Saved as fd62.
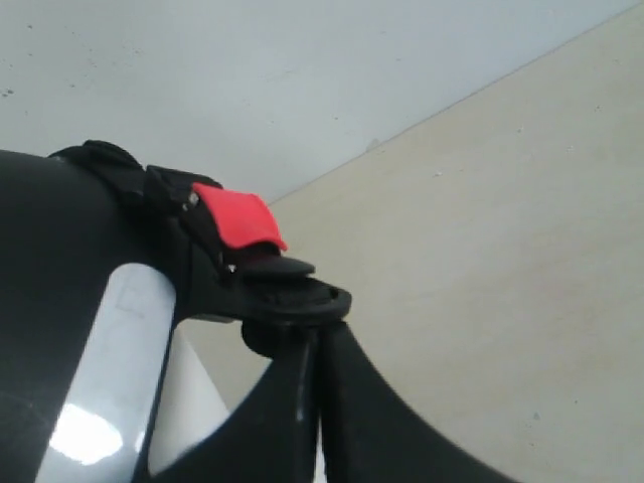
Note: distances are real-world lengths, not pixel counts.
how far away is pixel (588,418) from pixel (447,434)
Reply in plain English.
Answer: About 10.2 centimetres apart.
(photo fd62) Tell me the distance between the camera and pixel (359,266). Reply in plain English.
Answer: Roughly 54.8 centimetres.
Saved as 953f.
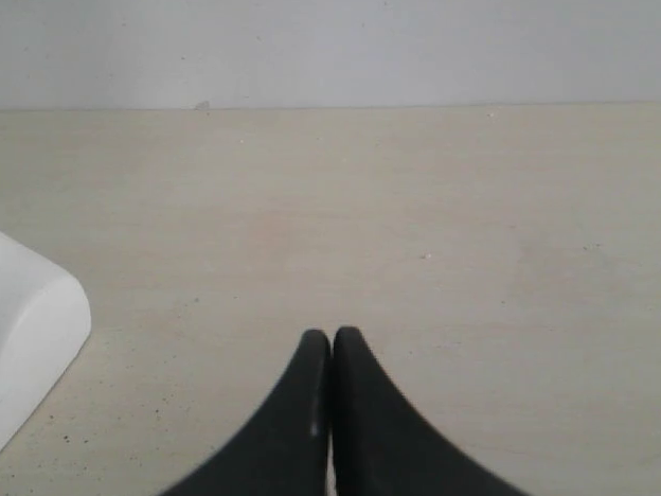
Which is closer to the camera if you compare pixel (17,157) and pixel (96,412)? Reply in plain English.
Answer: I'd say pixel (96,412).
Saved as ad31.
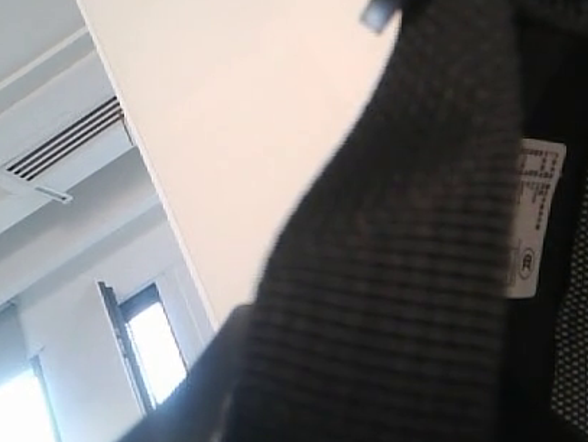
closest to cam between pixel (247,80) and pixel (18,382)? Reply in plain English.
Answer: Going with pixel (247,80).
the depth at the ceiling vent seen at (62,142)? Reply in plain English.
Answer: It's 367.3 centimetres away.
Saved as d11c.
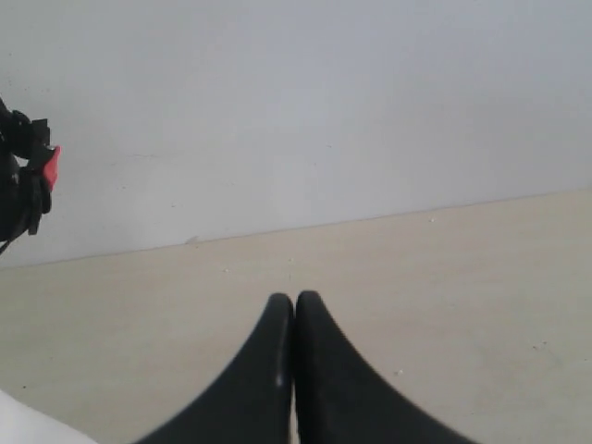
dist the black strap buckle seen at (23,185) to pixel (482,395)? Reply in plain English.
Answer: ~37.1 centimetres
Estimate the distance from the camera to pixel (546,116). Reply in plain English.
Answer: Pixel (546,116) sits about 61.7 centimetres away.
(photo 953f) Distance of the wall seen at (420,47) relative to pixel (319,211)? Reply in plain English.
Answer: About 27.6 centimetres apart.
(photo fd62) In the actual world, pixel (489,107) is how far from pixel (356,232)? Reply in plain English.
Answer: About 20.5 centimetres, straight-line.
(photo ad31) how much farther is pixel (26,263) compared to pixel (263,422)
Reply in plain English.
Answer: It's 454.3 centimetres deeper.
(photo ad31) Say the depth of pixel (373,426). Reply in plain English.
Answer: Maybe 7.1 centimetres.
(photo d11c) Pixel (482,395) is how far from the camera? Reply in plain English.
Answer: Estimated at 38.2 centimetres.
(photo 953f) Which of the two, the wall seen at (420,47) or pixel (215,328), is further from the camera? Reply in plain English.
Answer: The wall seen at (420,47), by depth.
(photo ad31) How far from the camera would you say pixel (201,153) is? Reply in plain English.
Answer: About 116.5 centimetres.
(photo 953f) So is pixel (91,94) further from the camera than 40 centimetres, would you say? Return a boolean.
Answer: True
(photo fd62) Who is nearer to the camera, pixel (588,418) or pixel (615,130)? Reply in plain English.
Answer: Pixel (588,418), it seems.
